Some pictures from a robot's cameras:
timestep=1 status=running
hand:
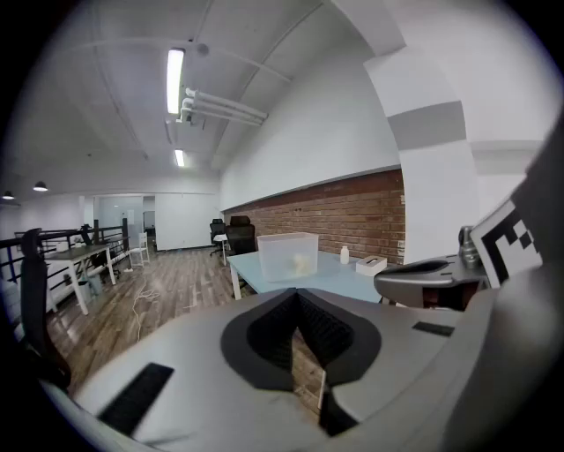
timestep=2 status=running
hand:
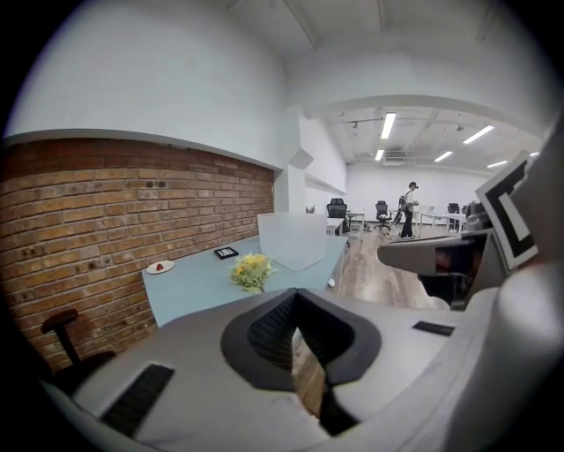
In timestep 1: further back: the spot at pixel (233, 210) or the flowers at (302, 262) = the spot at pixel (233, 210)
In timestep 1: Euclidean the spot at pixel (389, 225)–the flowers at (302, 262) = 0.67 metres
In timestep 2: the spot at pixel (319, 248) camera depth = 0.63 metres
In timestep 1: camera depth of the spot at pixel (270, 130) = 1.71 metres
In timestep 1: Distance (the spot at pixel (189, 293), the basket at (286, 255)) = 1.91 metres
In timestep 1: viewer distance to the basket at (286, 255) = 0.71 metres
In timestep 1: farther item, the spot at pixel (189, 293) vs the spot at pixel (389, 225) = the spot at pixel (189, 293)
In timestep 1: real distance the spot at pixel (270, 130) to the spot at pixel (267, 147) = 0.27 metres
